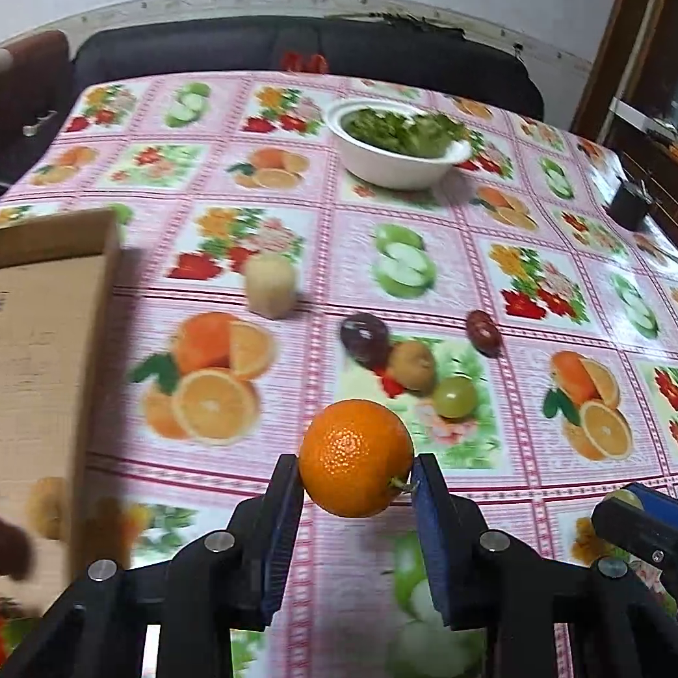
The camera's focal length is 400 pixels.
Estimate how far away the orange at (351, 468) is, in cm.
11.4
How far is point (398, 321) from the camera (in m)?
0.258
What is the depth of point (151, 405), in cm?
19.0
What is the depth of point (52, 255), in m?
0.234
